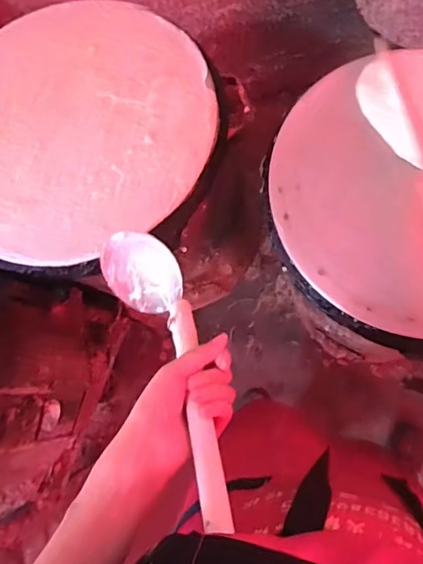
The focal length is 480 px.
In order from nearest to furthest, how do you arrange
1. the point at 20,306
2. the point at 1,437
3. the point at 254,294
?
the point at 1,437 < the point at 20,306 < the point at 254,294

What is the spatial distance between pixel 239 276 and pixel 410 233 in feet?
1.683

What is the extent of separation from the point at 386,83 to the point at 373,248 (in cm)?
20.2

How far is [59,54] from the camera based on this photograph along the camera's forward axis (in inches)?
25.95

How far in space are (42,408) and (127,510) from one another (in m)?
0.547

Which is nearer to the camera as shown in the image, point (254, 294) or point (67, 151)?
point (67, 151)

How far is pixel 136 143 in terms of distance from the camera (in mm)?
600

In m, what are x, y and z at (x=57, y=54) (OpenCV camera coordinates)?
(-0.204, -0.312, 0.660)

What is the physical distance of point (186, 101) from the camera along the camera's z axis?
0.599 meters

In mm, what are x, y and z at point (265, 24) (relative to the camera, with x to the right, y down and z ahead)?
(148, -702, 1221)

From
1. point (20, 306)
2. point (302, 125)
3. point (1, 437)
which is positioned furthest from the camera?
point (20, 306)

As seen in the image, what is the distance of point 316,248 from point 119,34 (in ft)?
1.315

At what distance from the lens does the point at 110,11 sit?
66.4 cm

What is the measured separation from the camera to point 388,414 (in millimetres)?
1221

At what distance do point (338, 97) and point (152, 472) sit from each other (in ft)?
1.541

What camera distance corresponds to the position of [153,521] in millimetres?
383

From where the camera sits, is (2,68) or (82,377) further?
(82,377)

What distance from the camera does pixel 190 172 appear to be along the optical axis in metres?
0.584

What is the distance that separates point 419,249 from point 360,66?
0.265 m

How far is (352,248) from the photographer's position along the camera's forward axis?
525mm

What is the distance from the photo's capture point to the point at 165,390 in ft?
1.380

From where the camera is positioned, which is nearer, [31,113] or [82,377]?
[31,113]

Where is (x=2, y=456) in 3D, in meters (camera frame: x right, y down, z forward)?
(-0.307, 0.258, 0.820)
